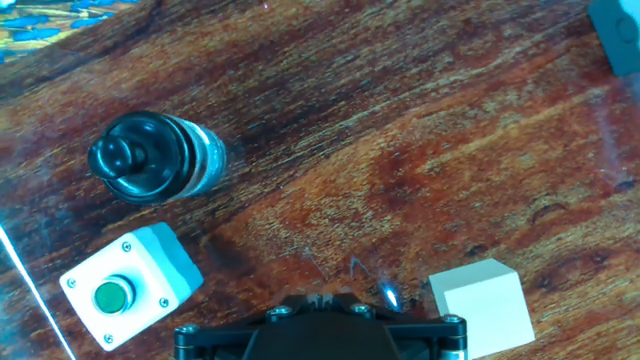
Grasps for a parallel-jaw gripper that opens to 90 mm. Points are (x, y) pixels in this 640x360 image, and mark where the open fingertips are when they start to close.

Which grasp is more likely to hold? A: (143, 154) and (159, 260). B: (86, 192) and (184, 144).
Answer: B

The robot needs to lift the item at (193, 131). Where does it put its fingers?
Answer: [[140, 105], [158, 213]]

